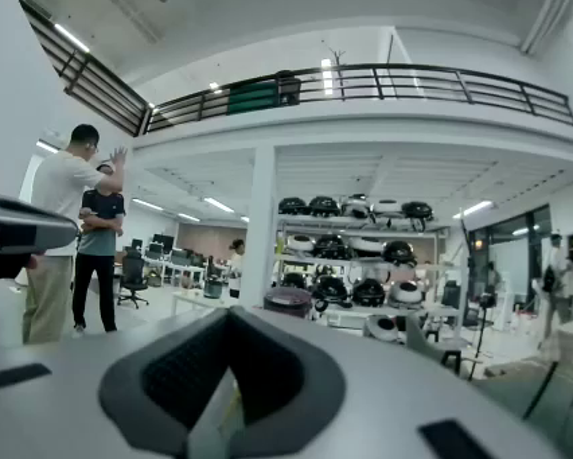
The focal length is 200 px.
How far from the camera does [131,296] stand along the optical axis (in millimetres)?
3307

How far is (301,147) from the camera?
7.189 feet

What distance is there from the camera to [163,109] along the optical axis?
293.3cm

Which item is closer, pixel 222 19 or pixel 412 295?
pixel 412 295

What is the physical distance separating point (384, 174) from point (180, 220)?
6.331 m

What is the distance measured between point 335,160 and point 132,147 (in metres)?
3.391

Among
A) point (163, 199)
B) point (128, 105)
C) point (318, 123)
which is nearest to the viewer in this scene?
point (318, 123)

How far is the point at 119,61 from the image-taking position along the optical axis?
3176 mm

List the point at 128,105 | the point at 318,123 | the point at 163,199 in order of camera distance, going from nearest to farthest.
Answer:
the point at 318,123 < the point at 128,105 < the point at 163,199

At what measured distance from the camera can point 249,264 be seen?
2033mm

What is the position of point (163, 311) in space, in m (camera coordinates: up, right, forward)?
(-1.715, -2.327, 3.439)

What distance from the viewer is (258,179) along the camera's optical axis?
84.81 inches

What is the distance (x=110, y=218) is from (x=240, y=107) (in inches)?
91.57

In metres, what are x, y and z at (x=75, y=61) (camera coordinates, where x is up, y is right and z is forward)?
(2.410, -2.855, 1.275)

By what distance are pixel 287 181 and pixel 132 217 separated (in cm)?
500.6

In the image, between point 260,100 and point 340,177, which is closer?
point 260,100

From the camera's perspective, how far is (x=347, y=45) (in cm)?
320.5

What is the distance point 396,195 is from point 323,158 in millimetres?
2083

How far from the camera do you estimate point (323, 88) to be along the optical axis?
239.8 cm

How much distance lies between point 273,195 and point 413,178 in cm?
265.0

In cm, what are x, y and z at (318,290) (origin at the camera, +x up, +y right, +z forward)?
(-62.4, 33.6, 215.4)

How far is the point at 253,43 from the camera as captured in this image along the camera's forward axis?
285.3 centimetres

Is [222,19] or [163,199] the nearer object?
[222,19]
